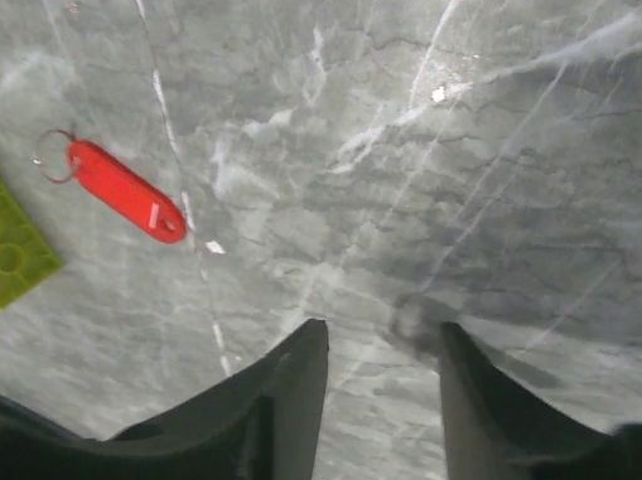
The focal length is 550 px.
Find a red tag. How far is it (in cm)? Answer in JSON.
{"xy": [107, 178], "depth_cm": 18.8}
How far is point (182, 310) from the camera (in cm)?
22.8
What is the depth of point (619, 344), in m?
0.142
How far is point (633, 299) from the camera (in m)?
0.132
